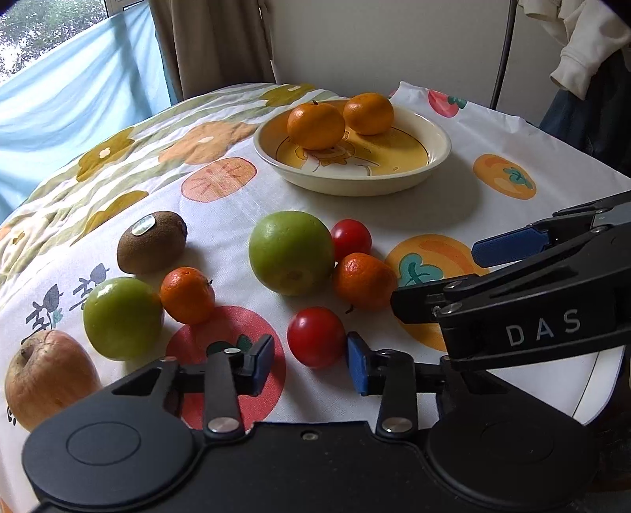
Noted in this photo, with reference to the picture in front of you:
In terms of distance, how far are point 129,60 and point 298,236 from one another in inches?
60.75

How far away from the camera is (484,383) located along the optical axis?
7.8 centimetres

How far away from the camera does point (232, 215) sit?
24.8cm

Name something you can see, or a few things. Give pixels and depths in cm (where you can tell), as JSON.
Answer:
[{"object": "brownish apple", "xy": [45, 379]}, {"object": "cream bowl", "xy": [430, 166], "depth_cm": 21.6}, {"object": "kiwi", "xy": [152, 248], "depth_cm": 19.5}, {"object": "red tomato", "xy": [316, 337], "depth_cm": 13.8}]

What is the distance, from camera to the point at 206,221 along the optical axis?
0.246 meters

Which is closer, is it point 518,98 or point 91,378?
point 91,378

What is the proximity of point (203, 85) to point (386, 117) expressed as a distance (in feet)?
4.246

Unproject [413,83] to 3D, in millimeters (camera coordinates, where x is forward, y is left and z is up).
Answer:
(787, -346, 636)

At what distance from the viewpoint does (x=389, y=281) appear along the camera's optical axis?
0.165 meters

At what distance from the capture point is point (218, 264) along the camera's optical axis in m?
0.214

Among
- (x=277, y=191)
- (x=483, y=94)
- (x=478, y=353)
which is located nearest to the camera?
(x=478, y=353)

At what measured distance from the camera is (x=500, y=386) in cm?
7.4

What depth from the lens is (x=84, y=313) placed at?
136mm

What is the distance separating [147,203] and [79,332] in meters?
0.162

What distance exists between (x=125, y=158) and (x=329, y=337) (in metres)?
0.981

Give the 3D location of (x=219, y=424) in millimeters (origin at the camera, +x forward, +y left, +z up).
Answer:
(61, 22, -36)

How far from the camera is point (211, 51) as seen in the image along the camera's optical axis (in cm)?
104.9

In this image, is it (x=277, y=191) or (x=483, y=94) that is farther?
(x=483, y=94)
